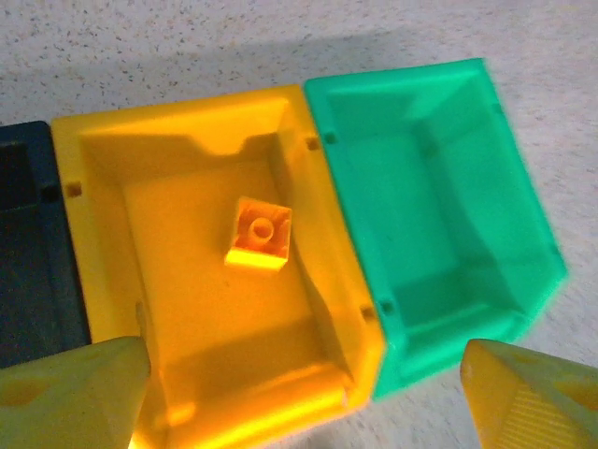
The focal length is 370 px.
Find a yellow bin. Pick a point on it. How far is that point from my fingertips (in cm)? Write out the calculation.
Where the fingertips would meet: at (303, 357), depth ≈ 9.3 cm
Yellow bin: at (215, 253), depth ≈ 23.7 cm
Ahead = object depth - fingertip depth = 23.7 - 9.3 = 14.4 cm
Right of the fingertips ≈ -5.6 cm
Down from the fingertips ≈ -1.5 cm
Straight-line distance = sqrt(ahead^2 + right^2 + down^2) = sqrt(14.4^2 + (-5.6)^2 + (-1.5)^2) = 15.5 cm
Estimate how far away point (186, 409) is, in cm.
21.2
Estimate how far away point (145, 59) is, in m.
0.26
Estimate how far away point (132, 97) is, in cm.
24.9
